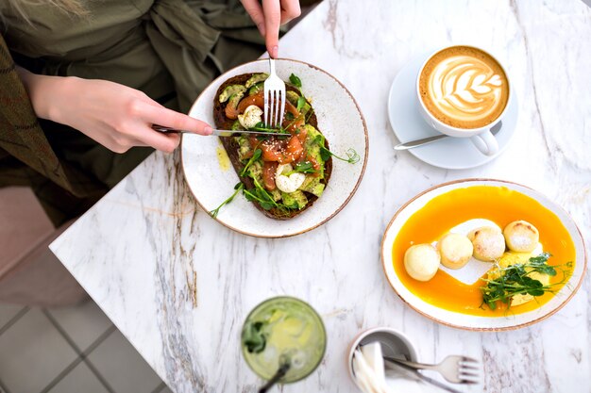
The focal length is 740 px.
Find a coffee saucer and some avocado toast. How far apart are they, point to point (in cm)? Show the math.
Coffee saucer: at (420, 128), depth: about 96.6 cm
Avocado toast: at (274, 156), depth: about 94.1 cm
Offset in the image plane: about 19.4 cm
Depth offset = 96.6 - 94.1 = 2.5 cm
Straight-line distance = sqrt(offset in the image plane^2 + depth offset^2) = sqrt(19.4^2 + 2.5^2) = 19.6 cm
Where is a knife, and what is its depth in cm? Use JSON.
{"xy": [221, 132], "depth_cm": 92.3}
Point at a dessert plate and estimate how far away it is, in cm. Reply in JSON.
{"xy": [223, 175], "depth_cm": 96.9}
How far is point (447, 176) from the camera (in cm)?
97.2
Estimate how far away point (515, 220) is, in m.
0.951
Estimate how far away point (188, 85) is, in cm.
103.3
